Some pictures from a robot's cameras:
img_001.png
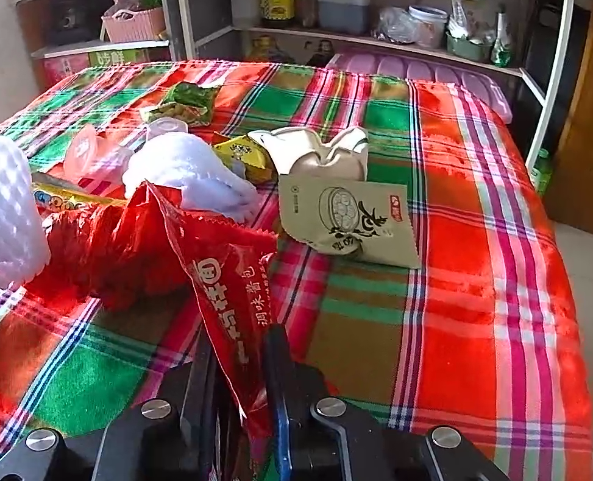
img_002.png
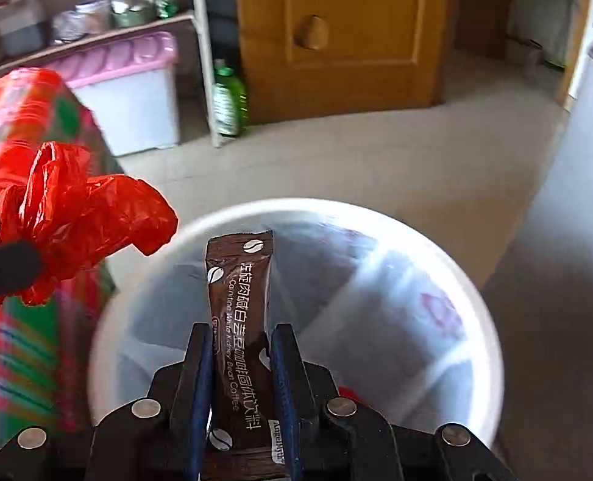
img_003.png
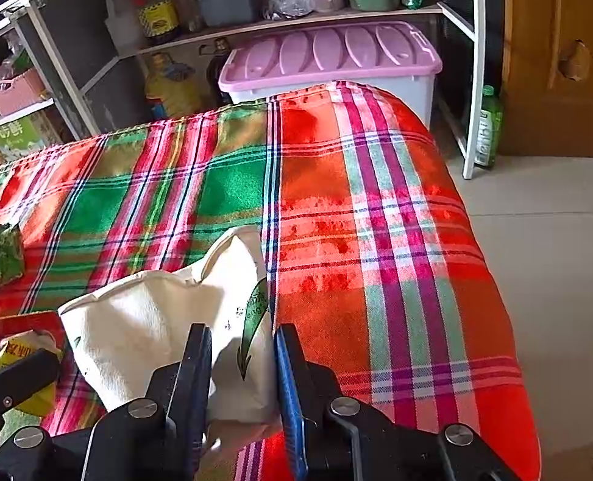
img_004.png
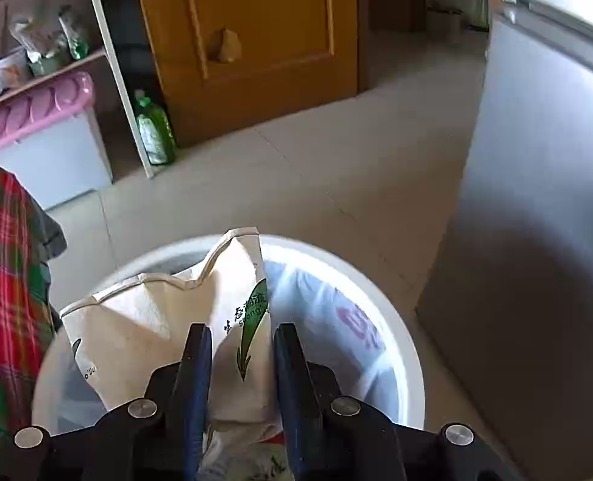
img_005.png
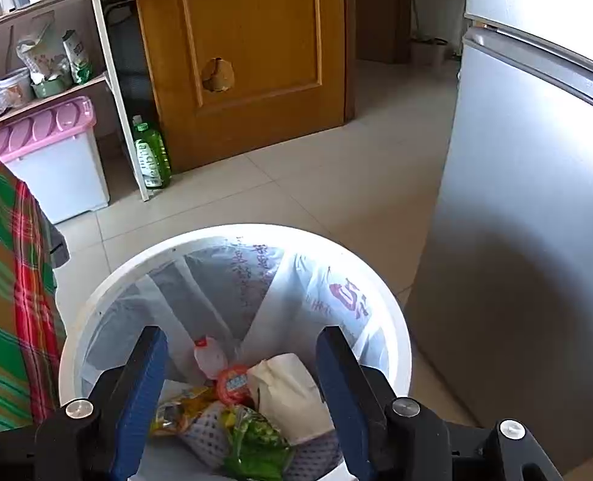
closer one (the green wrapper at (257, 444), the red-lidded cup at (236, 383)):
The green wrapper
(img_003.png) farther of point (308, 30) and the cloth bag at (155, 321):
Point (308, 30)
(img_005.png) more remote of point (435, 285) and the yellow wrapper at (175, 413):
Point (435, 285)
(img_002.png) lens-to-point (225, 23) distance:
106.1cm
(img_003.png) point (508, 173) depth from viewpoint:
93.9cm
